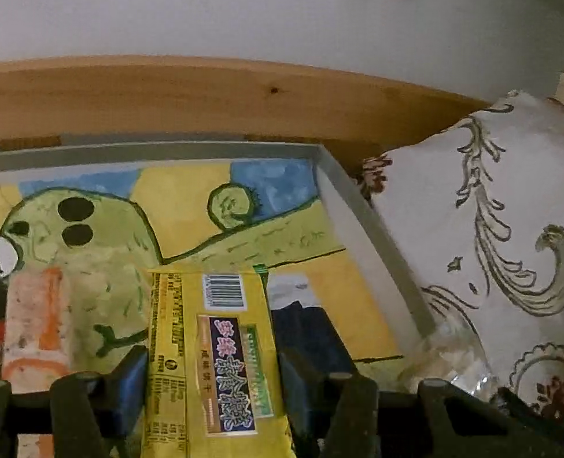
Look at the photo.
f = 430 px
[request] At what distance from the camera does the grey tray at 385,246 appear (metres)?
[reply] Its depth is about 0.27m.
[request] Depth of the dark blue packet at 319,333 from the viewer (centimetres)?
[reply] Somewhere near 22cm.
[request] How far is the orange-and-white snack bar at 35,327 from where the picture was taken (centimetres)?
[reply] 17cm, roughly.
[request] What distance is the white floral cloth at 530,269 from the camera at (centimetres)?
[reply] Close to 23cm.
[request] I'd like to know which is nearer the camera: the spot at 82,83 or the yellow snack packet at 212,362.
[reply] The yellow snack packet at 212,362, it seems.
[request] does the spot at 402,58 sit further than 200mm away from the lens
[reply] Yes
